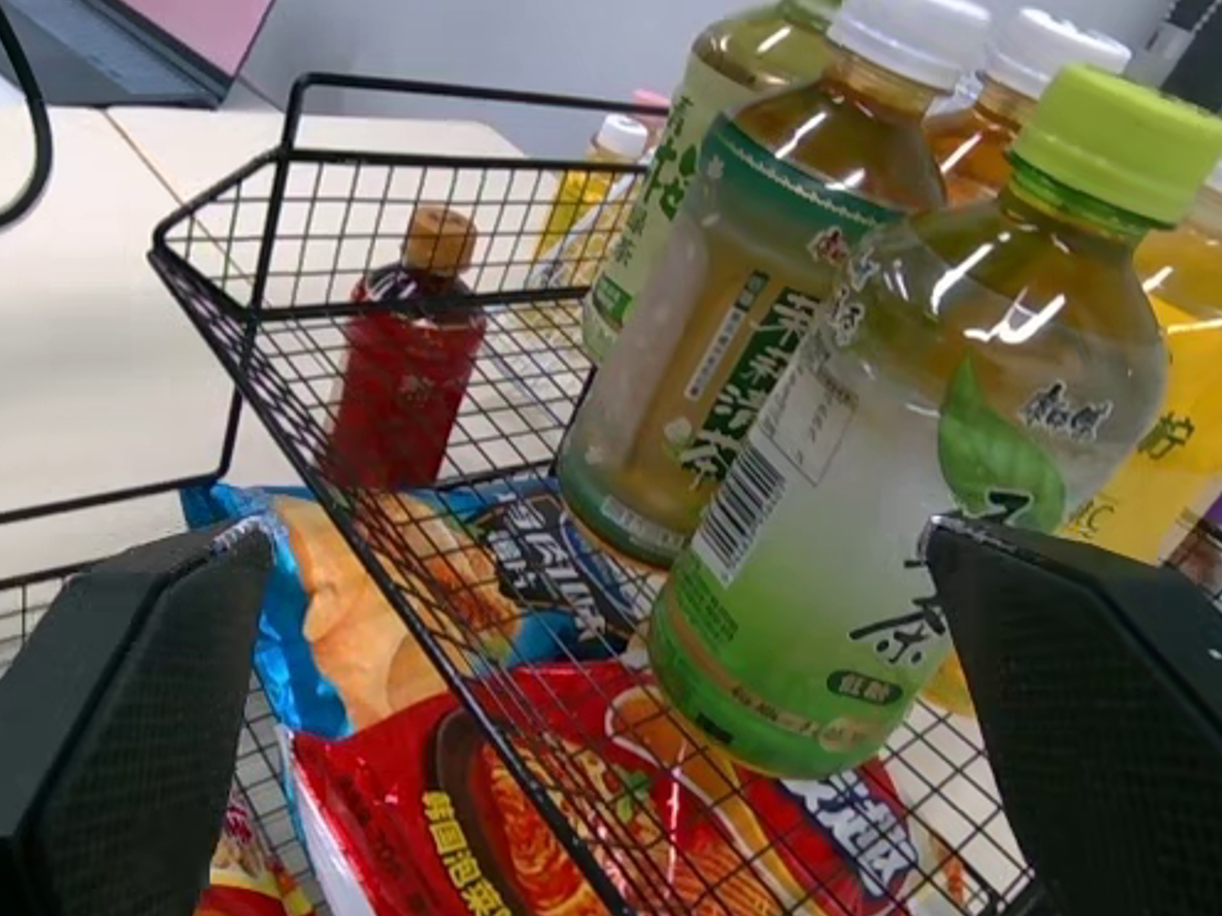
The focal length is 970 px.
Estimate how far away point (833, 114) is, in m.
0.204
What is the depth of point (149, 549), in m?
0.084
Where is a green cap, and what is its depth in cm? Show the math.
Location: (1122, 144)
Edge pixels: (1037, 107), (1204, 177)
Size in pixels = sqrt((1204 - 1037)**2 + (177 - 107)**2) = 181 px
Physical size ~ 2.7 cm
Distance from the camera = focal length * physical size / size in pixels = 970 * 2.7 / 181 = 14.5 cm
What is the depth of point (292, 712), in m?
0.303
